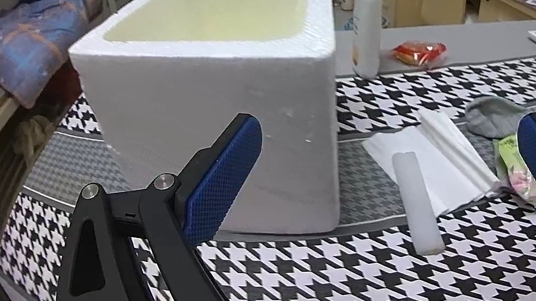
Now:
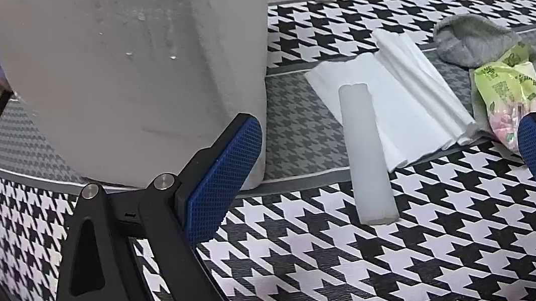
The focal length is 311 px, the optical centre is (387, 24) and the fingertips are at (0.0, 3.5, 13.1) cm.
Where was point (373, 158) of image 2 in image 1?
[423, 207]
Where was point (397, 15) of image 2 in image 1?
[432, 93]
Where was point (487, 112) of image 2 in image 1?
[508, 173]
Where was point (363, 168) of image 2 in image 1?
[416, 215]
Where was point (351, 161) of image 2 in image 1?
[406, 210]
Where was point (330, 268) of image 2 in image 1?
[394, 287]
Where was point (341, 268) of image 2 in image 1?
[403, 286]
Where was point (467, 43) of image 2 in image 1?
[491, 119]
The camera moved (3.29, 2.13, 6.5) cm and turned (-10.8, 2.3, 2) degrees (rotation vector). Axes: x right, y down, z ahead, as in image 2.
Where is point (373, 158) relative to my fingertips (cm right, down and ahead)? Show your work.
Match in image 1: (423, 207)
Lens distortion: too large to triangulate
Depth: about 17.7 cm
Right of the camera: about -0.9 cm
Down from the camera: about 8.2 cm
Offset = (right, down, depth) - fingertips = (-0.9, 8.2, 17.7) - (0.0, 3.5, 13.1) = (-0.9, 4.7, 4.6) cm
Would closing now pinch that exact spot? no
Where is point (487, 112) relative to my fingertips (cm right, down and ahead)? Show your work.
Match in image 1: (508, 173)
Lens distortion: too large to triangulate
Depth: about 19.0 cm
Right of the camera: about 6.5 cm
Down from the camera: about 5.8 cm
Offset = (right, down, depth) - fingertips = (6.5, 5.8, 19.0) - (0.0, 3.5, 13.1) = (6.5, 2.3, 5.9) cm
Would closing now pinch that exact spot? no
